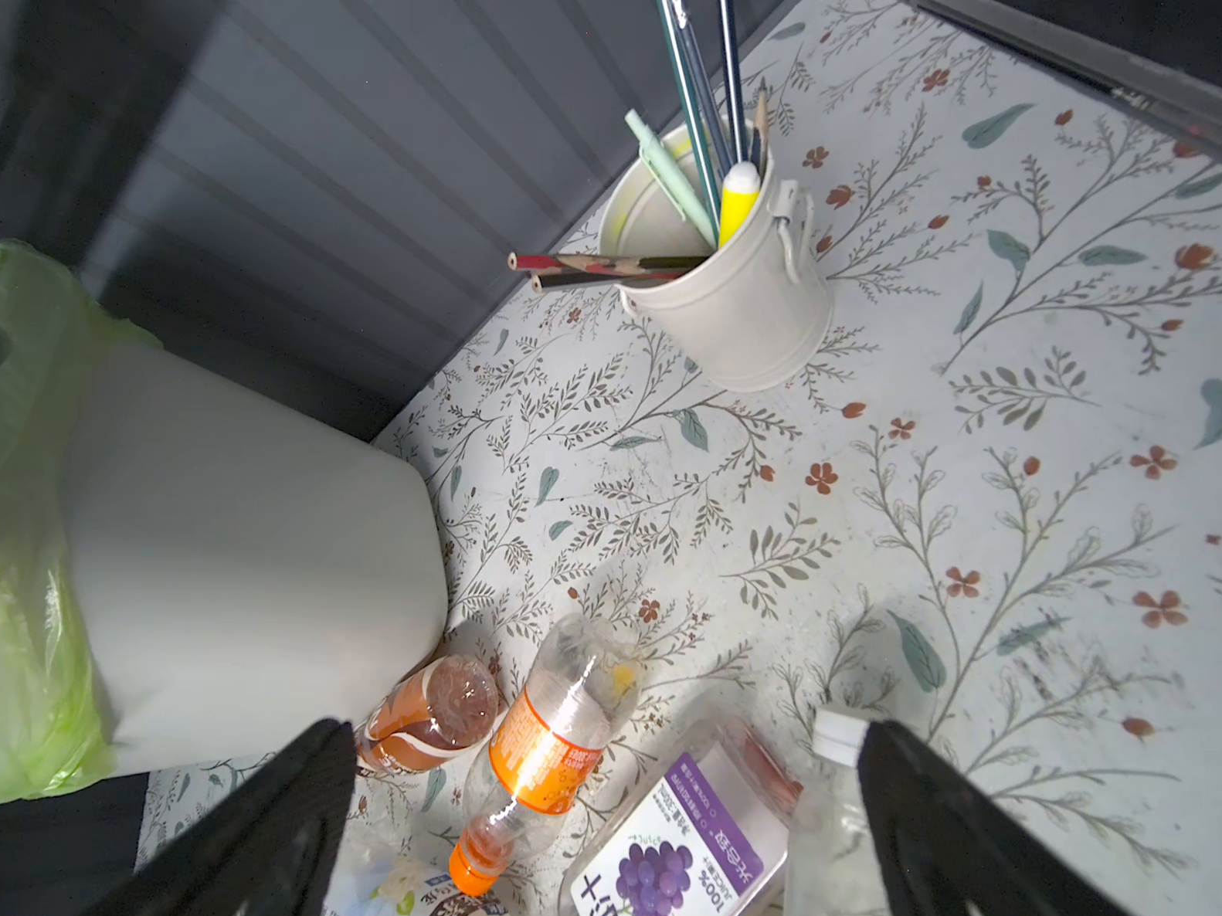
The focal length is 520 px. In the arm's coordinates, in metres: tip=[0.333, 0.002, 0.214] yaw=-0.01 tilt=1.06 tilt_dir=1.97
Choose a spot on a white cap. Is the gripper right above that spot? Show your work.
White cap: at (839, 731)
Spot straight below the gripper: (840, 734)
Offset right in the picture ≈ 0.000 m
Offset up in the picture ≈ 0.001 m
Picture right, in the arm's axes = (cos(yaw), sin(yaw)) = (cos(-0.01), sin(-0.01)) = (1.000, -0.010)
Picture up, in the arm's axes = (-sin(yaw), cos(yaw)) = (0.010, 1.000)
Move = offset right × picture right + offset up × picture up = 0.000 × (1.000, -0.010) + 0.001 × (0.010, 1.000) = (0.000, 0.001) m
New position = tip + move = (0.333, 0.002) + (0.000, 0.001) = (0.333, 0.003) m
Distance to move = √(0.000² + 0.001²) = 0.001 m
Lined up (within 0.02 m)? 0.001 < 0.02, so yes
